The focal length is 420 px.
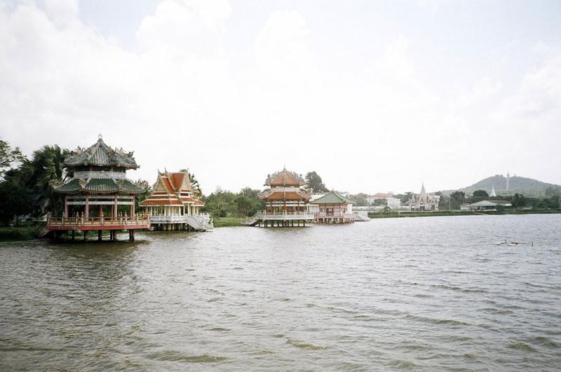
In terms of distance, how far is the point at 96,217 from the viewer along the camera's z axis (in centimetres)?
3219

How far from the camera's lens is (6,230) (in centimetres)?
3469

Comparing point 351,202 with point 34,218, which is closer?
point 34,218

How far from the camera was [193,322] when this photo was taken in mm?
11617

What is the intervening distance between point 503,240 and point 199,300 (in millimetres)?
32153

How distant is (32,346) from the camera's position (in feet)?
31.8

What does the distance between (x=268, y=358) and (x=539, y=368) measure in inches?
219

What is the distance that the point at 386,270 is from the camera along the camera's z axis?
2100 cm

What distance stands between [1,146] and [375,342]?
1340 inches

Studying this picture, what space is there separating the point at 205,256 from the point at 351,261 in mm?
8957

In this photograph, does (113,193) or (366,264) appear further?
(113,193)

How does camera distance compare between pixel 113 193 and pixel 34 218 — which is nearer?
pixel 113 193

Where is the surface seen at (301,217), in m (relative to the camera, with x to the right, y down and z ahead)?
(2.93, 4.33, 58.12)

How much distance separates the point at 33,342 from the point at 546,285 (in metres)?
18.0

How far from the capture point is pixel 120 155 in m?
35.6

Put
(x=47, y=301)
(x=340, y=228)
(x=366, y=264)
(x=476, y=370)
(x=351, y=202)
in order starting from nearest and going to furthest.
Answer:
1. (x=476, y=370)
2. (x=47, y=301)
3. (x=366, y=264)
4. (x=340, y=228)
5. (x=351, y=202)

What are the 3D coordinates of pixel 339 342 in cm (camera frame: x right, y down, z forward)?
(142, 375, 1015)

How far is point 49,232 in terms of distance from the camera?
34.6 metres

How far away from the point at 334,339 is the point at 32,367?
21.5 ft

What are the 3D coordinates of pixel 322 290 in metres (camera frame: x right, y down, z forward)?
(1.60, 3.93, 15.95)

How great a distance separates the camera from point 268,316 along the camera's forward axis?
12227mm

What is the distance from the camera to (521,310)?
43.1ft

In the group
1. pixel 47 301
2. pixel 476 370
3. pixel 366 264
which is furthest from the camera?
pixel 366 264
